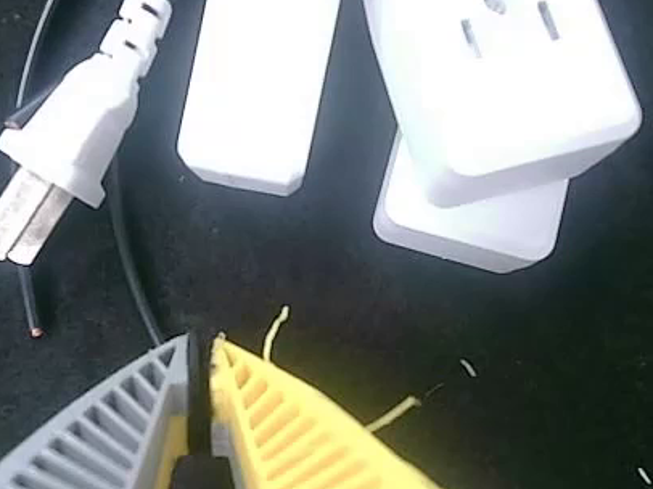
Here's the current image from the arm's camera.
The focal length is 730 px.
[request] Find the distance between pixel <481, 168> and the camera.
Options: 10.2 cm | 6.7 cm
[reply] 10.2 cm
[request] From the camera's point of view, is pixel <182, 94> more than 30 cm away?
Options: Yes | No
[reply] No
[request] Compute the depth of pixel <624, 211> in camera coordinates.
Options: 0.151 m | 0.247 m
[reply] 0.151 m
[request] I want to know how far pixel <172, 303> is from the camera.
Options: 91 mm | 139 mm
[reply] 139 mm
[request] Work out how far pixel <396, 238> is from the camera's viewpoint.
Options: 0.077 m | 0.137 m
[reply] 0.137 m
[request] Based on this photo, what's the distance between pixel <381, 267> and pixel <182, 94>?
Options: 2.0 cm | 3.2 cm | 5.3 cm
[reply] 5.3 cm
